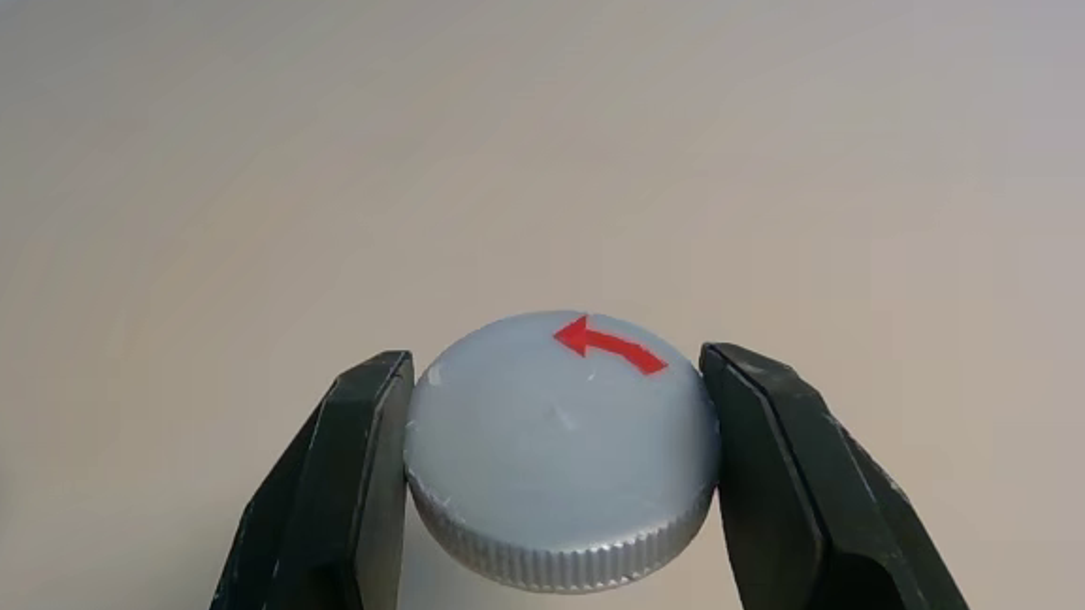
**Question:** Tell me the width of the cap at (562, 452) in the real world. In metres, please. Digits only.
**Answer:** 0.048

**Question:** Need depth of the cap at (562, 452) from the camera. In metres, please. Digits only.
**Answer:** 0.111

